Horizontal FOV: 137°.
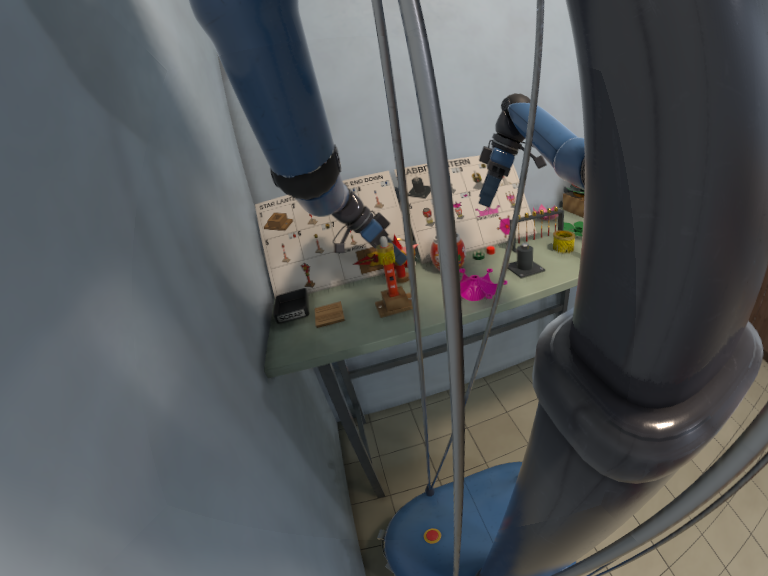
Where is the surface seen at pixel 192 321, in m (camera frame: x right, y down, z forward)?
(-0.266, 0.047, 0.390)

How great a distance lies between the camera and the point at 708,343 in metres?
0.083

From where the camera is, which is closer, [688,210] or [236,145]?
[688,210]

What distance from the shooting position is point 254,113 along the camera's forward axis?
290 millimetres

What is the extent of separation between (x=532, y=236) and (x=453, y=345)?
100.2 cm

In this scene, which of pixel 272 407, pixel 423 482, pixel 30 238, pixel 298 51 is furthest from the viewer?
pixel 423 482

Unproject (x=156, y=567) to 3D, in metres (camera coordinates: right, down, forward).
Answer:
(-0.188, 0.231, 0.143)

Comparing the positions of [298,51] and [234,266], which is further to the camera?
[234,266]

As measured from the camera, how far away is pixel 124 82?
0.255 meters

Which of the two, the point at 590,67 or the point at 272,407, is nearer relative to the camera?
the point at 590,67

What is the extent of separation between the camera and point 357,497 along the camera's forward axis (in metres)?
1.076

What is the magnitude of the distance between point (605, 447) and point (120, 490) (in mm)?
324

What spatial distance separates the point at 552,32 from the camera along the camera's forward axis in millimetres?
842

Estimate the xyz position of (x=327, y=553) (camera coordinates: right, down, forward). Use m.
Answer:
(-0.132, 0.622, 0.563)

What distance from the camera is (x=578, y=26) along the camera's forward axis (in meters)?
0.080

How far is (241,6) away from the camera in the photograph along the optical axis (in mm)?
175

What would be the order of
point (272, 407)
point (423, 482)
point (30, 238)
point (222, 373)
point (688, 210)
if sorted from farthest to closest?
point (423, 482)
point (272, 407)
point (222, 373)
point (30, 238)
point (688, 210)

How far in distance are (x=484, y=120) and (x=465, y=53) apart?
9.80 inches

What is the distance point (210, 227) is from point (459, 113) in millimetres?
851

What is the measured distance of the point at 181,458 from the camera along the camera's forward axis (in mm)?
260

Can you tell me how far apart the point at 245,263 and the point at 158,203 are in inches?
14.87

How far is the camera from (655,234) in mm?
85

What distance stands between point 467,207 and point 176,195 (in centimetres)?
80.6
